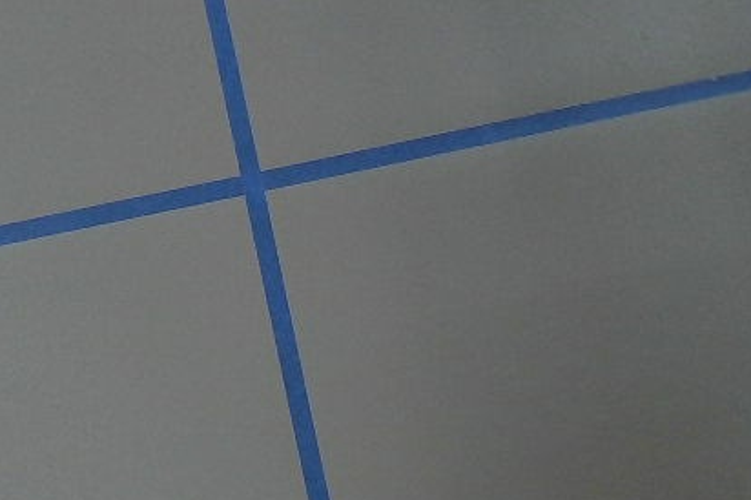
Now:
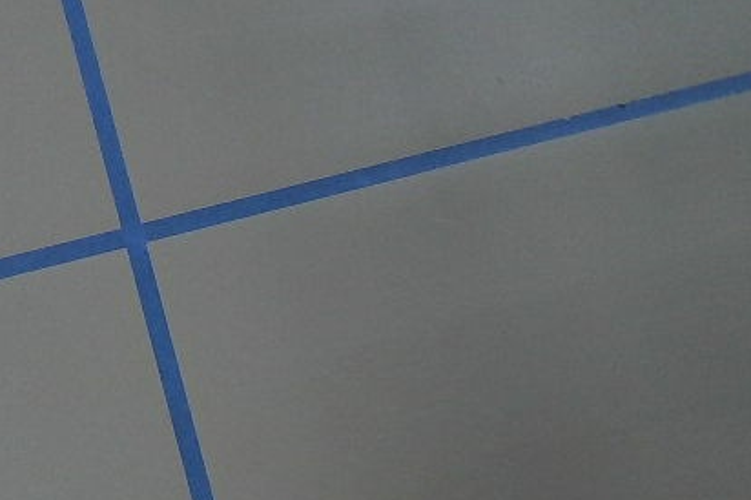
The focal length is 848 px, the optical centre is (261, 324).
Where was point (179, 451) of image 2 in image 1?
[287, 401]
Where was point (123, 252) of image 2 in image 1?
[241, 199]
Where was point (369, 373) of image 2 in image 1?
[484, 335]
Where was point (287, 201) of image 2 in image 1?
[410, 154]
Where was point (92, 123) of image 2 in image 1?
[216, 66]
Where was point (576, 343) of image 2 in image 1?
[705, 317]
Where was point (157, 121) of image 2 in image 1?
[282, 66]
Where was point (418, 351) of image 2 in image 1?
[536, 315]
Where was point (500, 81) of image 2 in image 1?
[644, 36]
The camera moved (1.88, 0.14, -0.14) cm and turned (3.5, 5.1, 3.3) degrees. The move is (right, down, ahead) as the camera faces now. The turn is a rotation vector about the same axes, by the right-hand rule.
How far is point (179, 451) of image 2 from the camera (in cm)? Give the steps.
Same point in image 1: (287, 401)
Lens distortion: small
With the camera's turn undone = (287, 401) rotated by (-3.5, -5.1, -3.3) degrees = (217, 454)
Shift in x = 217 − 179 = 38 px
Pixels from centre = 217 − 261 = -44 px
Depth = (focal length × move right − pixels from centre × move ahead) ÷ shift = (848 × 1.88 − (-44) × (-0.14)) ÷ 38 = (1594.24 − 6.16) ÷ 38 = 1588.08 ÷ 38 = 41.8 cm
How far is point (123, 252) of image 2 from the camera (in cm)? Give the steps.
Same point in image 1: (241, 199)
Lens distortion: small
With the camera's turn undone = (241, 199) rotated by (-3.5, -5.1, -3.3) degrees = (160, 254)
Shift in x = 160 − 123 = 37 px
Pixels from centre = 160 − 261 = -101 px
Depth = (focal length × move right − pixels from centre × move ahead) ÷ shift = (848 × 1.88 − (-101) × (-0.14)) ÷ 37 = (1594.24 − 14.14) ÷ 37 = 1580.1 ÷ 37 = 42.7 cm
